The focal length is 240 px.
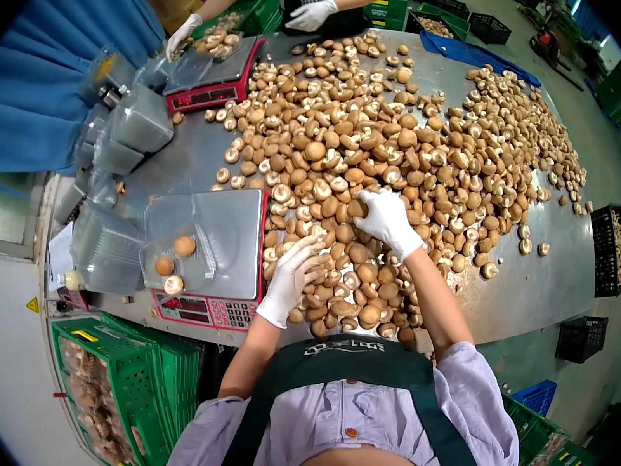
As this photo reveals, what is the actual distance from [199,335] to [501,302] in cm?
77.7

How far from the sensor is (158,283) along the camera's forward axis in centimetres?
44.6

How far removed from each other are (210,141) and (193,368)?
2.395 ft

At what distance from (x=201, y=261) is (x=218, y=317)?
0.135 meters

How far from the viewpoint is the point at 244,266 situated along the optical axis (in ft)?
1.438

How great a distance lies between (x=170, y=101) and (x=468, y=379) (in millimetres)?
995

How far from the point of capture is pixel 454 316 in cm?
31.4

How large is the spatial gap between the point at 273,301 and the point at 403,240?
9.14 inches

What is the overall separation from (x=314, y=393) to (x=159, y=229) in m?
0.475

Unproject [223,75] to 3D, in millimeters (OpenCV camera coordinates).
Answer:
(-260, -478, 570)

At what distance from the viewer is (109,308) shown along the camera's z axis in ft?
1.864

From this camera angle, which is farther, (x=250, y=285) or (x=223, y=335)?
(x=223, y=335)

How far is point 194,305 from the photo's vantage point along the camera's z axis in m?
0.480

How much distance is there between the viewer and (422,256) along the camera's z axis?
365mm

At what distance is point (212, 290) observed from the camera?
0.431 metres

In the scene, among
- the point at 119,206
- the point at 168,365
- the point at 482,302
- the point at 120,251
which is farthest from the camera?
the point at 119,206

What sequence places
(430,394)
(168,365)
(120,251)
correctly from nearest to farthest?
(430,394) < (120,251) < (168,365)

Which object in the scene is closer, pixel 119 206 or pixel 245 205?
pixel 245 205

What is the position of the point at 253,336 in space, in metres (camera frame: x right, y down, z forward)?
(-0.093, 0.169, 0.355)

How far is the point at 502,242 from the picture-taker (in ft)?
1.573

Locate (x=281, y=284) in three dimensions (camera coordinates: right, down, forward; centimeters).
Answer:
(-4.5, 7.9, 36.1)

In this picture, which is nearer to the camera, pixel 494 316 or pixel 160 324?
pixel 494 316

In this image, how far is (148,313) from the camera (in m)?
0.545
